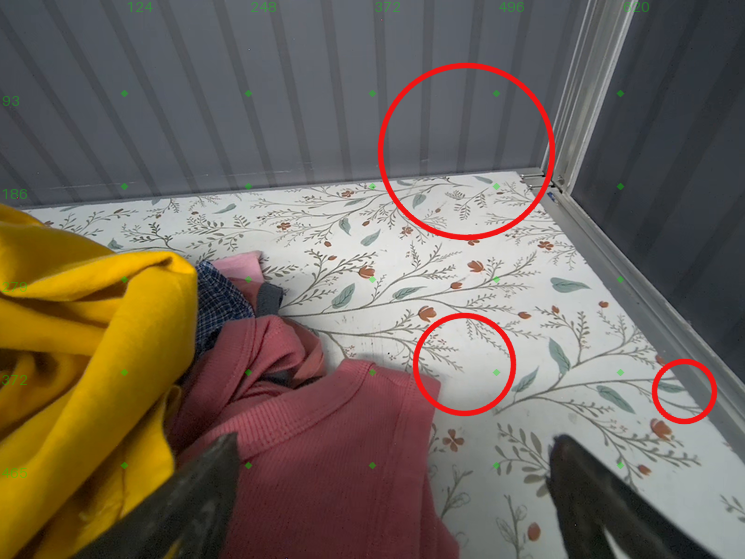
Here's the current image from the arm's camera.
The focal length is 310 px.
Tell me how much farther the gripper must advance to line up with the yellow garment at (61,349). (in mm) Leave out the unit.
50
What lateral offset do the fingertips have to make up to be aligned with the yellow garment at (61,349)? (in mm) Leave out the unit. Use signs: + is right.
-148
